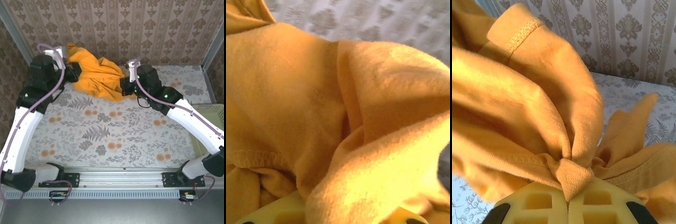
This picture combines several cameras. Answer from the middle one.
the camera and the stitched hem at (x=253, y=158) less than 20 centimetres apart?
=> yes
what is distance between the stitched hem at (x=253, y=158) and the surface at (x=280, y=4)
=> It's about 41.7 centimetres.
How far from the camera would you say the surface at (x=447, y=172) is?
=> It's 84.1 centimetres away.
